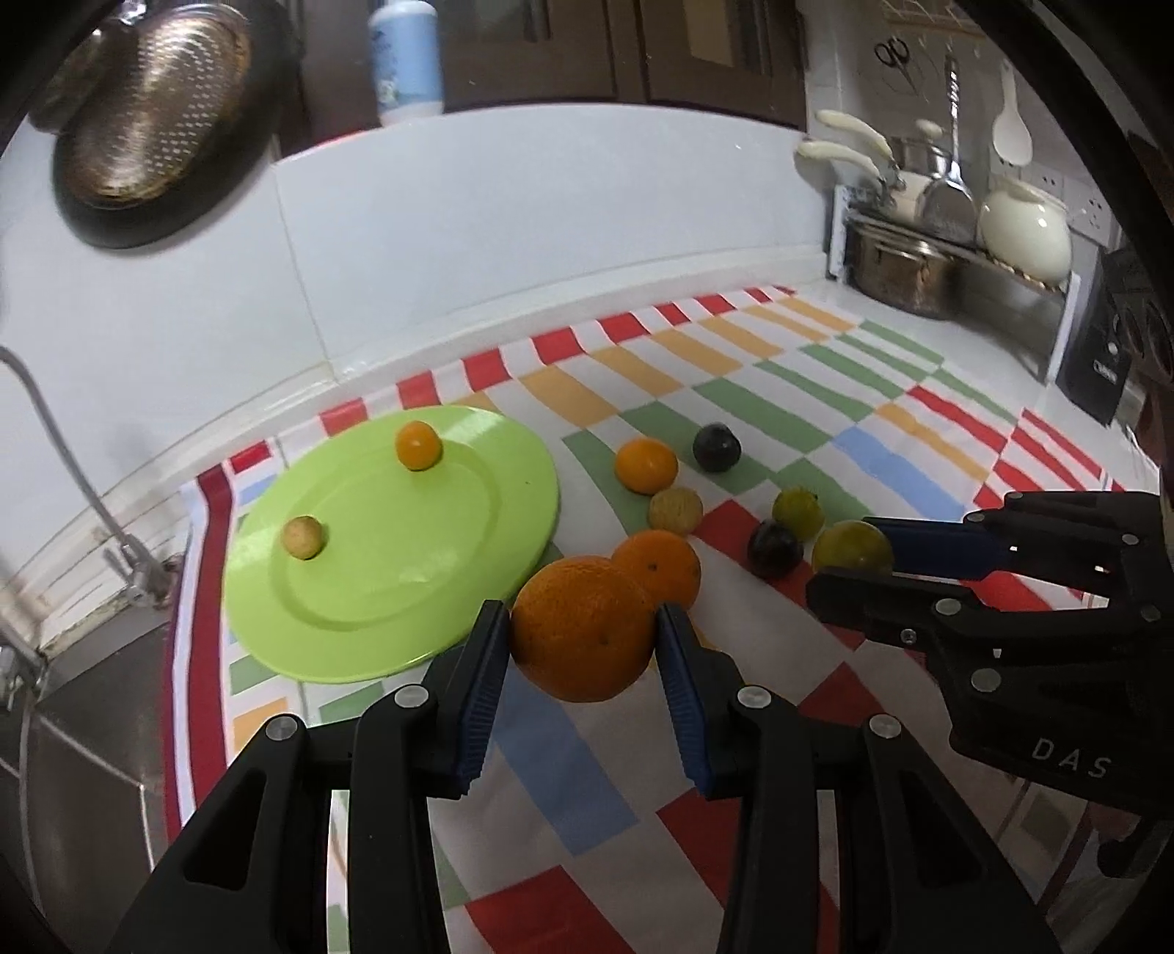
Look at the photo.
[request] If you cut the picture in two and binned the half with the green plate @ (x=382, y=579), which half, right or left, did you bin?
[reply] Left.
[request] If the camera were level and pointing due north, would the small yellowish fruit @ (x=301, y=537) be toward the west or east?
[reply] West.
